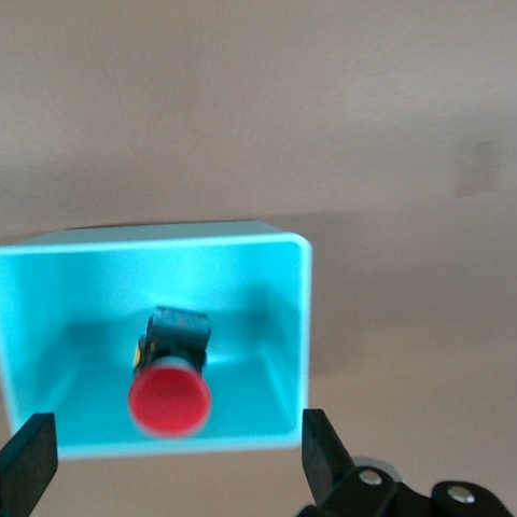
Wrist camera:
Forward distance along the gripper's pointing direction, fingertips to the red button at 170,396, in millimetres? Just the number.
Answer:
29
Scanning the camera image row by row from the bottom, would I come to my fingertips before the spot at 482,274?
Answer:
yes
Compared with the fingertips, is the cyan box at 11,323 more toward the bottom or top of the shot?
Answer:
top
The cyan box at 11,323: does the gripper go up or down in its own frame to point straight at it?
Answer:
up
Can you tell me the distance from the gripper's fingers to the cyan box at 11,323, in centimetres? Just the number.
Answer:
9.8
